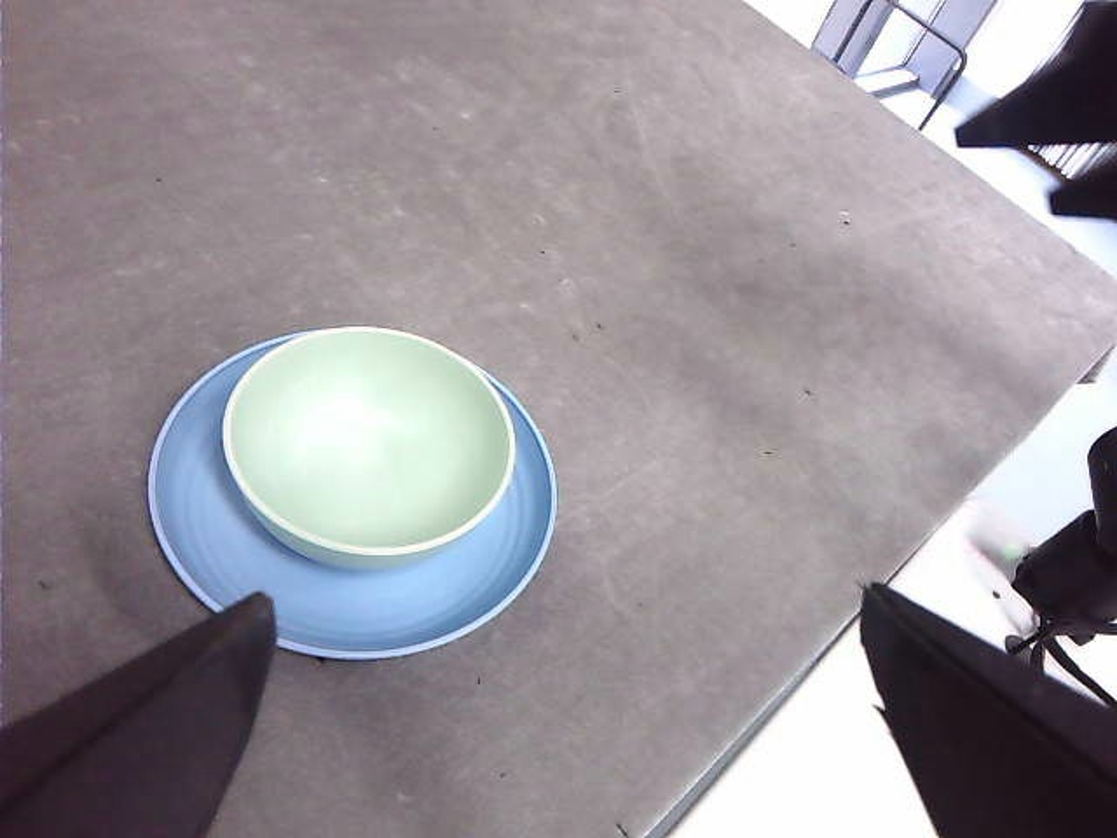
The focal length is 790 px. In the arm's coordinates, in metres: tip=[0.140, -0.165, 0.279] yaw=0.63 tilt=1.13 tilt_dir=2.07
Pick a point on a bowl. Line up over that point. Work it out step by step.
Bowl: at (370, 440)
Where the gripper would land: below the picture
Error right in the picture ≈ -0.051 m
Error up in the picture ≈ 0.240 m
Picture right, in the arm's axes = (cos(yaw), sin(yaw)) = (cos(0.63), sin(0.63)) = (0.808, 0.589)
Picture up, in the arm's axes = (-sin(yaw), cos(yaw)) = (-0.589, 0.808)
Move = error right · picture right + error up · picture up = -0.051 · (0.808, 0.589) + 0.240 · (-0.589, 0.808) = (-0.183, 0.164) m
New position = tip + move = (0.140, -0.165) + (-0.183, 0.164) = (-0.043, -0.001) m
Distance to move = √((-0.183)² + 0.164²) = 0.246 m
Lined up before the move (within 0.02 m)? 0.246 ≥ 0.02, so no
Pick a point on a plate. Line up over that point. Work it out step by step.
Plate: at (335, 611)
Where the gripper would land: below the picture
Error right in the picture ≈ -0.049 m
Error up in the picture ≈ 0.131 m
Picture right, in the arm's axes = (cos(yaw), sin(yaw)) = (cos(0.63), sin(0.63)) = (0.808, 0.589)
Picture up, in the arm's axes = (-sin(yaw), cos(yaw)) = (-0.589, 0.808)
Move = error right · picture right + error up · picture up = -0.049 · (0.808, 0.589) + 0.131 · (-0.589, 0.808) = (-0.117, 0.077) m
New position = tip + move = (0.140, -0.165) + (-0.117, 0.077) = (0.023, -0.088) m
Distance to move = √((-0.117)² + 0.077²) = 0.140 m
Lined up before the move (within 0.02 m)? 0.140 ≥ 0.02, so no
